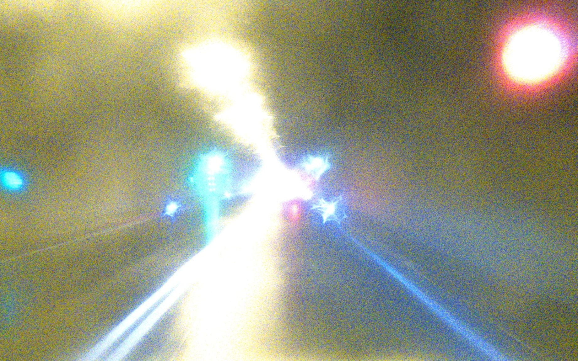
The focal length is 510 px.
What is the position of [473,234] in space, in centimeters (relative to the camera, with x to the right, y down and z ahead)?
(348, 97, 948)

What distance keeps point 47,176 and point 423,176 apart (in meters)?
10.2

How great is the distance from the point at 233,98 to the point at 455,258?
1493 centimetres

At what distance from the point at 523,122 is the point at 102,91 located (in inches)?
561

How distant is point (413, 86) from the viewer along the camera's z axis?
12.5 m

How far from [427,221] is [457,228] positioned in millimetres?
1927

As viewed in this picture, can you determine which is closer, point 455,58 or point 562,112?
point 562,112

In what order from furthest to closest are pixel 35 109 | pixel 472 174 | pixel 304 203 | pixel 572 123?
pixel 304 203 > pixel 35 109 > pixel 472 174 > pixel 572 123

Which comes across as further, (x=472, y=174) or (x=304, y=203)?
(x=304, y=203)

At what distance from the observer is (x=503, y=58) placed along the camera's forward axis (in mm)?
6926

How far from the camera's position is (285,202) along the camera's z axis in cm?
3645

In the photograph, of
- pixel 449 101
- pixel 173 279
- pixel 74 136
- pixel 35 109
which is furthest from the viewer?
pixel 74 136

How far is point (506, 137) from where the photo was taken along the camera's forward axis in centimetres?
830

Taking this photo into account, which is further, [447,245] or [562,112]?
[447,245]

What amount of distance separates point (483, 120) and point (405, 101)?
17.3 ft

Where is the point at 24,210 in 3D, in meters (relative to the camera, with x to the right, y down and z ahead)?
(-6.82, 0.73, 13.20)

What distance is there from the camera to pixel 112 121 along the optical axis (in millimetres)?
19857

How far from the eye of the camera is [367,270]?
8668mm

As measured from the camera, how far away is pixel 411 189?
14421 millimetres

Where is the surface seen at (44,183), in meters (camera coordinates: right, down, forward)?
(-6.91, 0.09, 14.42)

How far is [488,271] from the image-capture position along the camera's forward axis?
7.74m

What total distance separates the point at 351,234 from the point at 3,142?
9.27 meters

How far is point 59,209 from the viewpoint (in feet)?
49.9
